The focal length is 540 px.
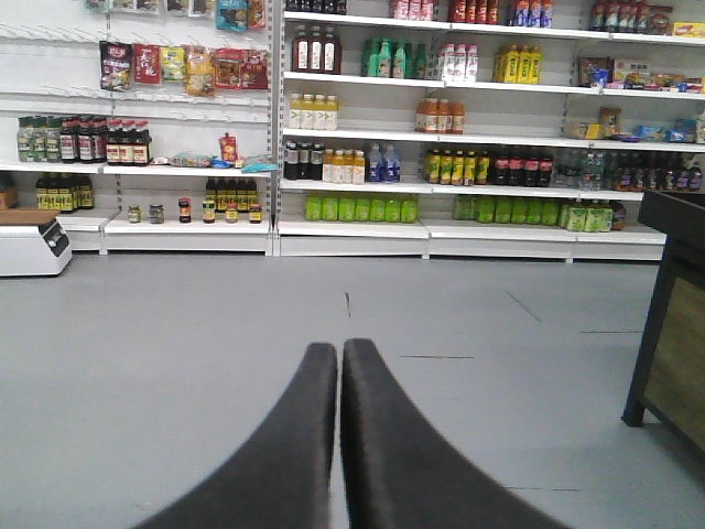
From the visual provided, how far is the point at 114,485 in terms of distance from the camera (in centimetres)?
140.7

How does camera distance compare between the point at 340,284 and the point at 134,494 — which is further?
the point at 340,284

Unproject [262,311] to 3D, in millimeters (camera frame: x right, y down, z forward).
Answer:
(-348, 318, 2450)

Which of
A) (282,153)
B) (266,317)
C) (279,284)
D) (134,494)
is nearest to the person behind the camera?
(134,494)

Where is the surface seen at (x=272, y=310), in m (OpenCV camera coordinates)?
(-0.305, 0.315, 2.465)

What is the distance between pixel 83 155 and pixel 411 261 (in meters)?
1.899

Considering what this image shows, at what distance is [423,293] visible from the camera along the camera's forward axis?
2.742 metres

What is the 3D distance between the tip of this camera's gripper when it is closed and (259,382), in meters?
1.842

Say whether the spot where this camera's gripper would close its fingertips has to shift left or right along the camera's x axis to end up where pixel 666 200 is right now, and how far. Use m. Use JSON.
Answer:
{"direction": "right", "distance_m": 0.922}

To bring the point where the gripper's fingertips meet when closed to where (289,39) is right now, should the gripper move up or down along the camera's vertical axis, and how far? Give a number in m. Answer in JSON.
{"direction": "up", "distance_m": 1.145}

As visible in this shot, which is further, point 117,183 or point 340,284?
point 117,183

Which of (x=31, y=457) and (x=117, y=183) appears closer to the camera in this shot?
(x=31, y=457)

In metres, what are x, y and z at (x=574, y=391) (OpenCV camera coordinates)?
(0.841, 0.544, 1.979)

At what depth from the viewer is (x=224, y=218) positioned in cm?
319.0

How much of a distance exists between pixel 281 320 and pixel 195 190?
4.131 ft

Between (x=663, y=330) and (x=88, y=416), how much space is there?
1.756 meters

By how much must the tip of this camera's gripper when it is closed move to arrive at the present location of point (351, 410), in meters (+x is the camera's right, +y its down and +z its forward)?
(0.002, 0.001, -0.019)

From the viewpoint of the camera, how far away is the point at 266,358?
205.2cm

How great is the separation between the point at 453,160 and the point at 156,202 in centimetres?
176.8

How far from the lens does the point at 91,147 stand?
2.938m

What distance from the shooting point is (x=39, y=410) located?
169.9cm

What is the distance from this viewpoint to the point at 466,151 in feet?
10.690

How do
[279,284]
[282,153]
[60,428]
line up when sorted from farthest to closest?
[282,153], [279,284], [60,428]

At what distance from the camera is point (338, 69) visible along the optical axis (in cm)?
299.1

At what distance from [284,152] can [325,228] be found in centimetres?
49.8

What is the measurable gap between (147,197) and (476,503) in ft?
11.135

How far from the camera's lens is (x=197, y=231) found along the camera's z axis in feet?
10.079
